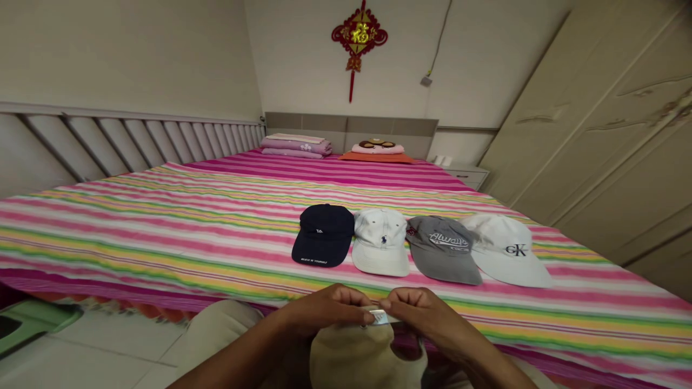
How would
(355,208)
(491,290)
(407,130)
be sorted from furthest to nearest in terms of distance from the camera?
(407,130) → (355,208) → (491,290)

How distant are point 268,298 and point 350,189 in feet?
2.295

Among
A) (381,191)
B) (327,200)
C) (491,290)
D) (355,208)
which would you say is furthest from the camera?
(381,191)

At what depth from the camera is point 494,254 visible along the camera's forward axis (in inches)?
18.04

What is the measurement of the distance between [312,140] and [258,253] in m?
1.604

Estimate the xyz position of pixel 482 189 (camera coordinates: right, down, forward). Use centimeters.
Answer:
(178.8, -11.6, 210.4)

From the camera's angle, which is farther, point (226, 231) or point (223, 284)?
point (226, 231)

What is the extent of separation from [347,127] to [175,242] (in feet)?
6.630

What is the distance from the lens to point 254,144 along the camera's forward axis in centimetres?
199.1

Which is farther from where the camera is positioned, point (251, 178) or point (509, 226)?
point (251, 178)

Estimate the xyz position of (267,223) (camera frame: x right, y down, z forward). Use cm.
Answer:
(-24.5, 12.4, 59.0)

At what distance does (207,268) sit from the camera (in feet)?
1.369

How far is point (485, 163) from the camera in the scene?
6.617 ft

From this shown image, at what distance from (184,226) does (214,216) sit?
9.1 cm

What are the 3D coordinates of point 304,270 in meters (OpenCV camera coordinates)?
(-0.083, 0.239, 0.412)

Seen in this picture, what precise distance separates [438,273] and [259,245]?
1.548 feet

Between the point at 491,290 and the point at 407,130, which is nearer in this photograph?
the point at 491,290

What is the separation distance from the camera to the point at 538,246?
21.27 inches

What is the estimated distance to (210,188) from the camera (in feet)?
2.739

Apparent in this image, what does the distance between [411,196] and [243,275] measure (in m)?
0.804

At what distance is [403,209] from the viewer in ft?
2.362

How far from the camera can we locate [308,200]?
763mm

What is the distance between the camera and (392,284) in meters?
0.385
